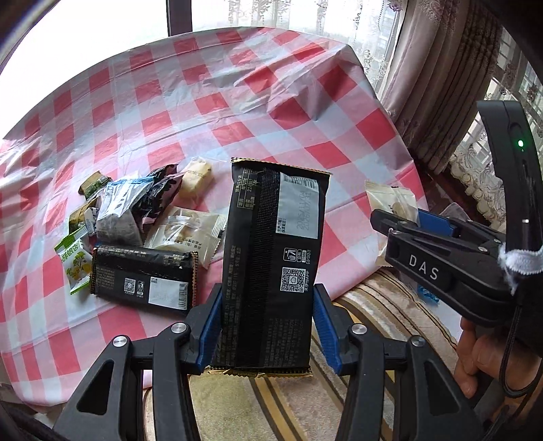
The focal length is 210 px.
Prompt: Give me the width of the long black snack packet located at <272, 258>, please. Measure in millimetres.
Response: 49 mm

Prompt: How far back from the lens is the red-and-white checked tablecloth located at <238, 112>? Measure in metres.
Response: 0.338 m

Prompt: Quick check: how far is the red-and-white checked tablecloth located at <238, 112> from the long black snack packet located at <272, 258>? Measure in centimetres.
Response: 33.7 cm

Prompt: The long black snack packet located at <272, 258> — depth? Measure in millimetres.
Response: 107 mm

